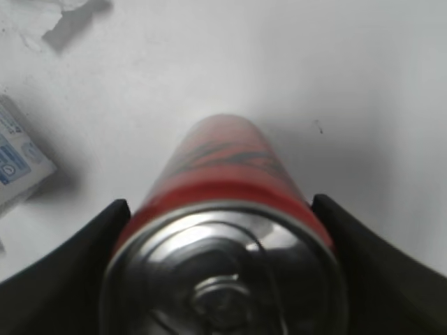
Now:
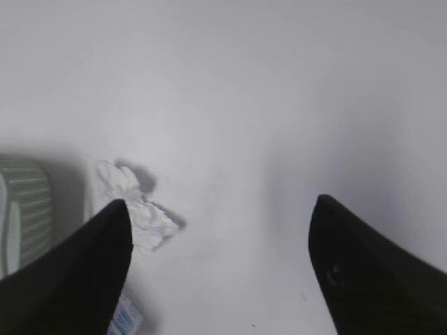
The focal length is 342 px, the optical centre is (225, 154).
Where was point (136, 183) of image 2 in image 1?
out of view
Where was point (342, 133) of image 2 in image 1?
out of view
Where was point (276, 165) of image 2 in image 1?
out of view
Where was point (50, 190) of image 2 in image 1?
out of view
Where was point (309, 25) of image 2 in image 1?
out of view
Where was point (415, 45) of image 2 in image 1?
out of view
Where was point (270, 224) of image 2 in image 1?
out of view
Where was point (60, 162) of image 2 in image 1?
out of view
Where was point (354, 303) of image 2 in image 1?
on the gripper
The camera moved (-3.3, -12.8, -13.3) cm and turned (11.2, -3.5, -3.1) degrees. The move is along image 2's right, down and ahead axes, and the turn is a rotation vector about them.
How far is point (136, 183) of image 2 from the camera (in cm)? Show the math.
Same point in image 1: out of view, so can't triangulate
Depth ≈ 34.1 cm
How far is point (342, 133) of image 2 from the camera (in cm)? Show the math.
Same point in image 1: out of view, so can't triangulate
Depth ≈ 32.9 cm
